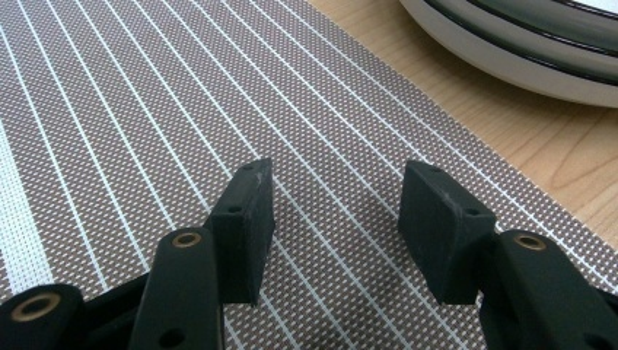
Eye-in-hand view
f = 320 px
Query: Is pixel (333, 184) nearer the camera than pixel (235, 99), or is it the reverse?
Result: pixel (333, 184)
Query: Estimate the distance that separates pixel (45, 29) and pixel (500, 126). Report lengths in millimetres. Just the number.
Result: 220
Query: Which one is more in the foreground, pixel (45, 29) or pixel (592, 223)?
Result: pixel (592, 223)
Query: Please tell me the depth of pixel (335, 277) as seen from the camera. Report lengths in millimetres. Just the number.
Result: 99
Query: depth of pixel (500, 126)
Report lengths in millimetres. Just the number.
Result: 132
